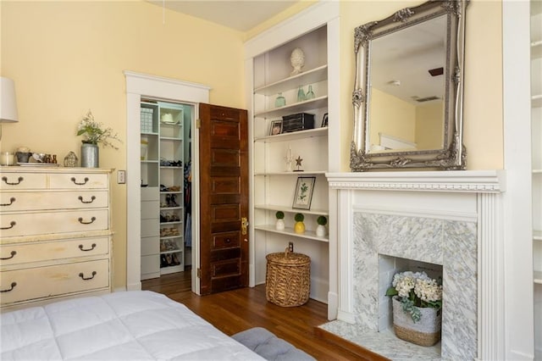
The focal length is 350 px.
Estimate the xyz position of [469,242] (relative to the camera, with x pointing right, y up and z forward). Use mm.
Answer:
(1251, -392, 2211)

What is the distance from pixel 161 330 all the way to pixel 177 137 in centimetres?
413

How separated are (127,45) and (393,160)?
9.20 feet

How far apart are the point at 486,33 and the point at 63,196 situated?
3158 mm

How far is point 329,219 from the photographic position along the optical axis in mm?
3271

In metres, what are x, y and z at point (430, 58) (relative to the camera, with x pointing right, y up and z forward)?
(1.14, 0.86, 2.50)

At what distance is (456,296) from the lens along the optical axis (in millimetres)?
2271

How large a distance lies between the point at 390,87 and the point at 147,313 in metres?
2.34

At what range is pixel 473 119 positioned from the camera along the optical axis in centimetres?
230

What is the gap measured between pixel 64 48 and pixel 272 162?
7.87 ft

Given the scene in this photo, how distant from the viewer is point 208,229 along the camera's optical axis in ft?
12.6

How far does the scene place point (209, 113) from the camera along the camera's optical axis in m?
3.84

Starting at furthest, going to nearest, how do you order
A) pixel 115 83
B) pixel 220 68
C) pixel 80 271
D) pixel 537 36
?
pixel 220 68, pixel 115 83, pixel 80 271, pixel 537 36

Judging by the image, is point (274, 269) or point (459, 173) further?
point (274, 269)

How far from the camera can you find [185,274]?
186 inches

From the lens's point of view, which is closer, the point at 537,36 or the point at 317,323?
the point at 537,36

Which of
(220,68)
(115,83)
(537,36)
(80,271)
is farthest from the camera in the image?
(220,68)

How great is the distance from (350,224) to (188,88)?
7.58 feet

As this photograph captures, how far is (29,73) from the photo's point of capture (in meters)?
3.02

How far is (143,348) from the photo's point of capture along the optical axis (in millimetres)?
1150

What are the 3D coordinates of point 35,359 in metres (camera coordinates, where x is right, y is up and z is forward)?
(-0.73, -0.56, 1.09)

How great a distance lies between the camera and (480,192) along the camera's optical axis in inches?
84.5

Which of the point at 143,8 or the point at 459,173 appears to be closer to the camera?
the point at 459,173
